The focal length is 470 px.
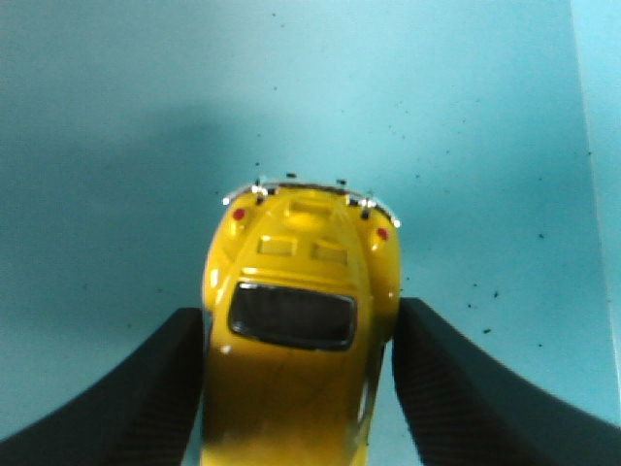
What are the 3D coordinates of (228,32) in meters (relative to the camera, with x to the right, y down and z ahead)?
(-0.032, -0.069, 0.184)

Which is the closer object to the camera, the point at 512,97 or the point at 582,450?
the point at 582,450

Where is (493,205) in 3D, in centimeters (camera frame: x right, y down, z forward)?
(6.6, -0.2, 17.2)

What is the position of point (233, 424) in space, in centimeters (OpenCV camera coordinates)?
(-1.5, 4.2, 9.5)

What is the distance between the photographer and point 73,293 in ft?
0.59

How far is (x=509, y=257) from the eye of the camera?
17.1 centimetres

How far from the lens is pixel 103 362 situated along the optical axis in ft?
0.59

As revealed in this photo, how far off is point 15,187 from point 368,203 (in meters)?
0.14

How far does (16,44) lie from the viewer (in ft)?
0.61

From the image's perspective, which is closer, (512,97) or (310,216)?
(310,216)

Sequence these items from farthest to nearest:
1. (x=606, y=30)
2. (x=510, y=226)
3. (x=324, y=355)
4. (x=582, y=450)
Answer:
(x=510, y=226)
(x=606, y=30)
(x=324, y=355)
(x=582, y=450)

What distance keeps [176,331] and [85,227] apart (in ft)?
0.32

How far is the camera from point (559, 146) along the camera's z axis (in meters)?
0.17

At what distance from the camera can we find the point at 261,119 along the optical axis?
0.594 feet

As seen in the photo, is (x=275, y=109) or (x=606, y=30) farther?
(x=275, y=109)

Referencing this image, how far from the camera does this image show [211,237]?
0.18 metres

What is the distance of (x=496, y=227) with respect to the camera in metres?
0.17

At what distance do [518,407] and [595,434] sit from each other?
10 mm

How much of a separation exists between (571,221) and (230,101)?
13.0 centimetres

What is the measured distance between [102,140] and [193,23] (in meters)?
0.06

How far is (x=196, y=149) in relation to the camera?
0.591 ft

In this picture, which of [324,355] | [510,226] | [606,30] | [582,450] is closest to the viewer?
[582,450]
